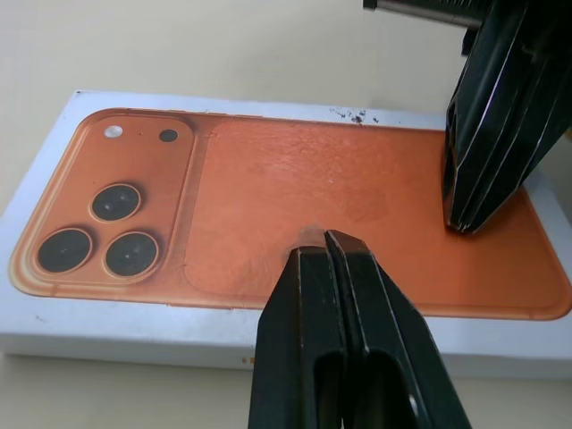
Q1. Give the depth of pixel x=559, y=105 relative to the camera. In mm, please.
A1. About 91 millimetres.

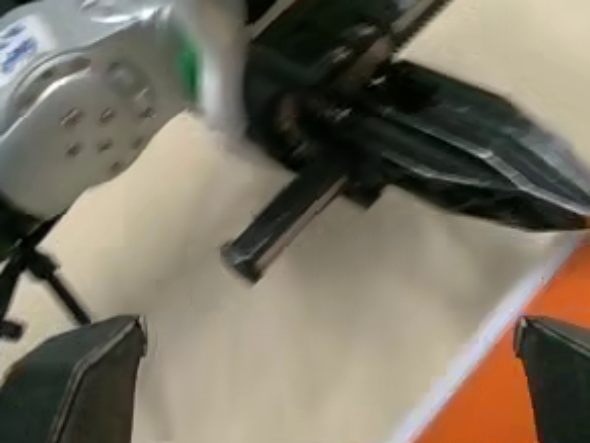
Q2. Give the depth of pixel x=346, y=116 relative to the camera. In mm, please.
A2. About 221 millimetres.

